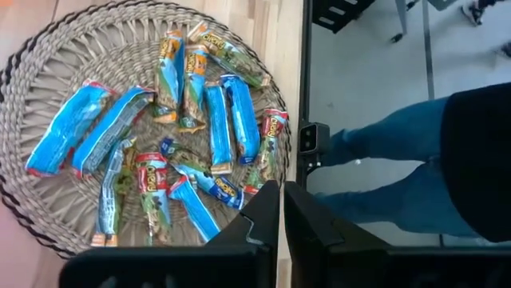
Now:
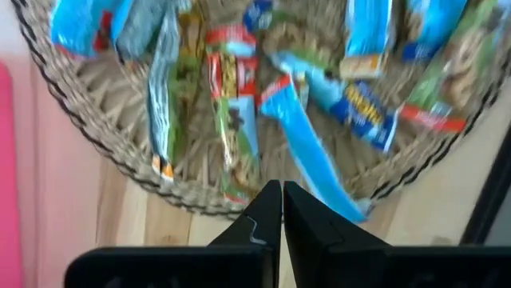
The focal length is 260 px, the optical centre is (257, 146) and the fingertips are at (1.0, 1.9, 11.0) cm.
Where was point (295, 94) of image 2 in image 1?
[190, 185]
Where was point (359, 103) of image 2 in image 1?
[223, 186]
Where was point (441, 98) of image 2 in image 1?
[260, 180]
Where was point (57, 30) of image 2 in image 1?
[36, 159]
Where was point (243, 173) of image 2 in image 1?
[163, 235]
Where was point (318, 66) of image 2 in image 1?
[200, 170]
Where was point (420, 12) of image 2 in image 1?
[242, 144]
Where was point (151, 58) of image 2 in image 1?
[98, 173]
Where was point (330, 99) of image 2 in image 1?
[208, 186]
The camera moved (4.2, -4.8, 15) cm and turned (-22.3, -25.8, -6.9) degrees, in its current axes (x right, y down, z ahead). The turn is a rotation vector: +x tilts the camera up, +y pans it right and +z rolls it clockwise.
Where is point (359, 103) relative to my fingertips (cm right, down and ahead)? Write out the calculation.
Match in image 1: (223, 186)
Lens distortion: small
Corrected for the turn = (223, 186) rotated by (22.3, 25.8, 6.9) degrees = (347, 84)
Shift in y = 84 - 103 = -19 px
Pixels from centre = 84 - 146 = -62 px
Depth = (focal length * move down - pixels from centre * move ahead) / shift = (260 * (-4.8) - (-62) * 15) / (-19) = (-1248 - (-930)) / (-19) = -318 / (-19) = 16.7 cm
Right of the camera = (x - centre x) * depth / focal length = (359 - 257) * 16.7 / 260 = 6.6 cm
Down from the camera = (y - centre y) * depth / focal length = (103 - 146) * 16.7 / 260 = -2.8 cm
Offset = (right, down, depth) - fingertips = (6.6, -2.8, 16.7) - (1.0, 1.9, 11.0) = (5.6, -4.7, 5.7) cm
Between the fingers? no
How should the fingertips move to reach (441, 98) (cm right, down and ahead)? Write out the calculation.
Match in image 1: (260, 180)
Lens distortion: too large to triangulate
Depth by eye ~ 17.6 cm
Right of the camera ~ 12.7 cm
Down from the camera ~ -3.3 cm
Offset = (right, down, depth) - fingertips = (12.7, -3.3, 17.6) - (1.0, 1.9, 11.0) = (11.7, -5.2, 6.6) cm
Between the fingers? no
